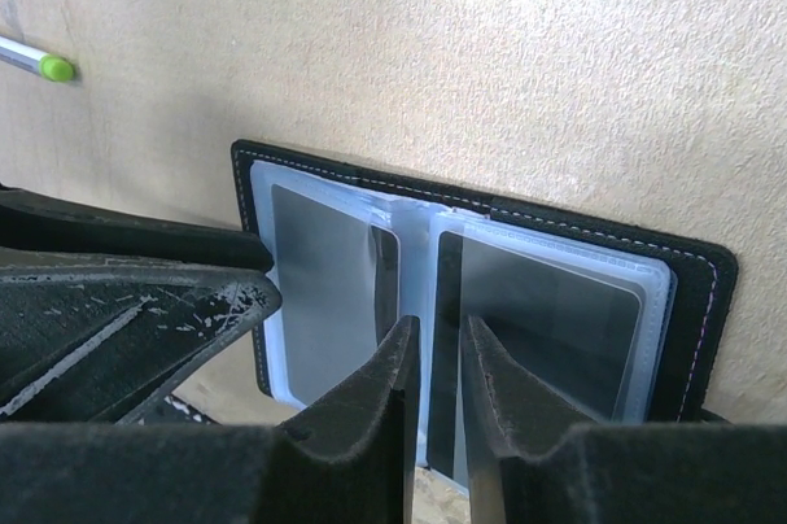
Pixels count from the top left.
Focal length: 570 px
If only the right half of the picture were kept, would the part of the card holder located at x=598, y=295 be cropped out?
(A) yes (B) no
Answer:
B
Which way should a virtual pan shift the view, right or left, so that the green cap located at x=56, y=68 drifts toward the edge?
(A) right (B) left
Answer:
A
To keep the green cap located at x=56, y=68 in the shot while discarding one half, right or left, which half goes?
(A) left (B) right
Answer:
B
